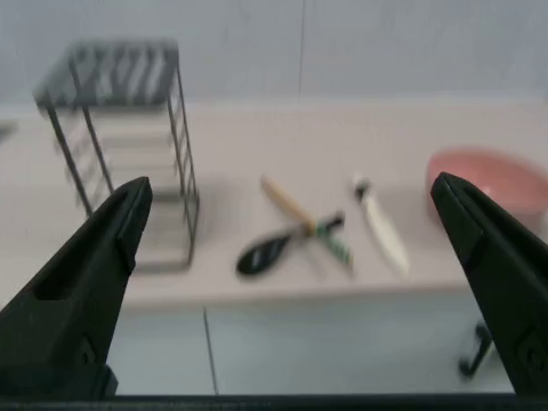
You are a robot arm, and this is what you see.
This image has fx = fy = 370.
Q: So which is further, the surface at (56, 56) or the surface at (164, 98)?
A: the surface at (56, 56)
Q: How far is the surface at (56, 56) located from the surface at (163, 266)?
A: 61.1cm
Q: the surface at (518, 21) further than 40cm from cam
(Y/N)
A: Y
